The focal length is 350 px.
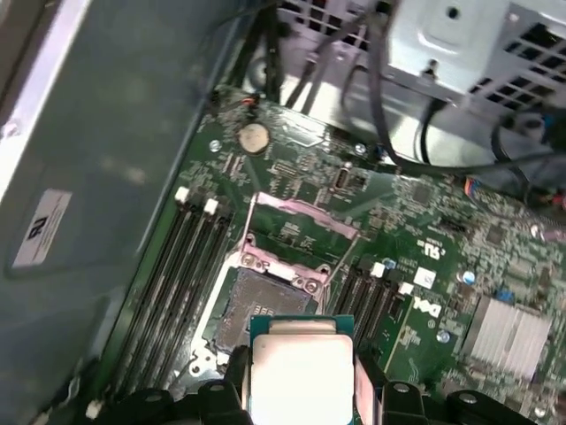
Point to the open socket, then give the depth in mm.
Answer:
(258,305), 237 mm

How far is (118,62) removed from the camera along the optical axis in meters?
0.13

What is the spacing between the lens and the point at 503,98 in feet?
0.80

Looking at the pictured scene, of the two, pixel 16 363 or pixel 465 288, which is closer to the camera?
pixel 16 363

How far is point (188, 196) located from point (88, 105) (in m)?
0.11

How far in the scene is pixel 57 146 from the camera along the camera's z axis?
0.11m

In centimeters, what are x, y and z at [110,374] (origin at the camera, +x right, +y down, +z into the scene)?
(-11.6, 10.7, 23.5)

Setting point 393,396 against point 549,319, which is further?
point 549,319

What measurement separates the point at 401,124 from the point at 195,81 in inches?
5.91

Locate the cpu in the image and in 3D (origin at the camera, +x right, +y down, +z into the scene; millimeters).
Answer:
(302, 372), at (8, 65, 146)

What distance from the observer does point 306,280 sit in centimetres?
23.5

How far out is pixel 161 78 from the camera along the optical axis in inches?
6.72

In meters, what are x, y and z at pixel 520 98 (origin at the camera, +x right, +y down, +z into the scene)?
(0.163, -0.081, 0.237)

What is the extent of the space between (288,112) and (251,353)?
16.6cm

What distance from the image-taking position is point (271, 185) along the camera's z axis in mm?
244

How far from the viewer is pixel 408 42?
0.17 metres

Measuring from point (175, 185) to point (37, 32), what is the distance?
0.15 m

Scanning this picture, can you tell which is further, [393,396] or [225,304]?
[225,304]

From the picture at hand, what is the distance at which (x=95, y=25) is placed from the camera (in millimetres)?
109
